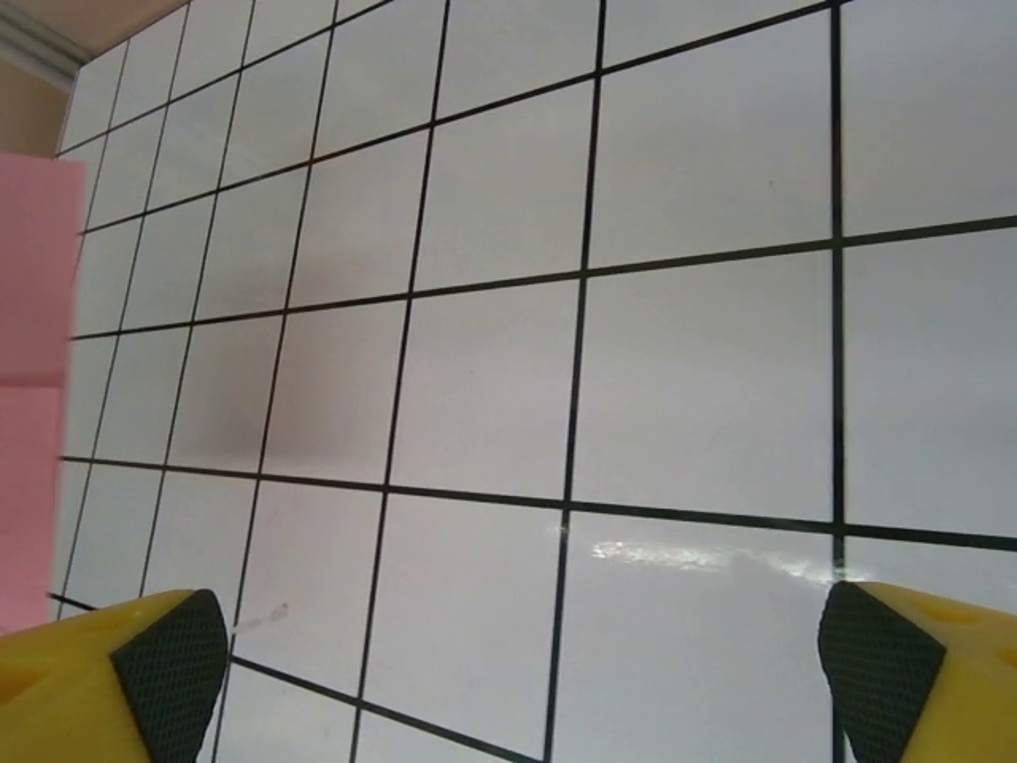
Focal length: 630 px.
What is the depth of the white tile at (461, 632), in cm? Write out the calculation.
Physical span ≈ 9.4 cm
Edge pixels: (453, 729), (474, 504)
Apparent span = √((474 − 453)² + (729 − 504)²) = 226 px
Distance = focal length × physical span ÷ apparent span = 630 × 9.4 ÷ 226 = 26.2 cm
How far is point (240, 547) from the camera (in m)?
0.36
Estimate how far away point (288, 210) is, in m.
0.40
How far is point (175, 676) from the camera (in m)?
0.08
